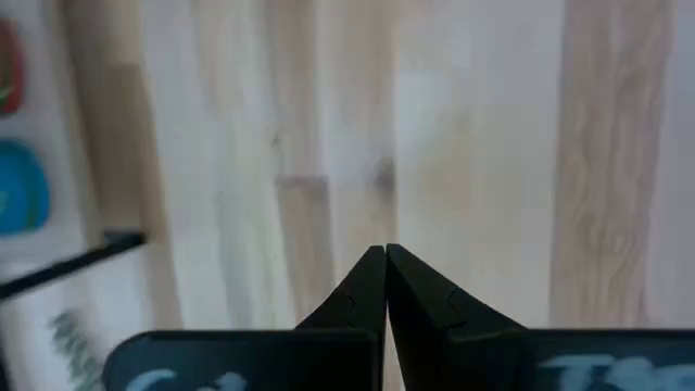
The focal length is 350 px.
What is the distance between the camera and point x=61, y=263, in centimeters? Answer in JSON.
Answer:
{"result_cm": 21.5}
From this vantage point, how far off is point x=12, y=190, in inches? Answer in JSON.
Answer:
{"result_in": 8.3}
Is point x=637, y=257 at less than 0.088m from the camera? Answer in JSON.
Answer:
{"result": false}
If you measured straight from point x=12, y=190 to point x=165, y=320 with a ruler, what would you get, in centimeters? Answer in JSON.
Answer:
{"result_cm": 13.9}
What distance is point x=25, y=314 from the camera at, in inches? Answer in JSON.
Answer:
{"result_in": 13.0}
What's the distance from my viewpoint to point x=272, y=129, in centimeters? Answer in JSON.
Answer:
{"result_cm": 23.0}
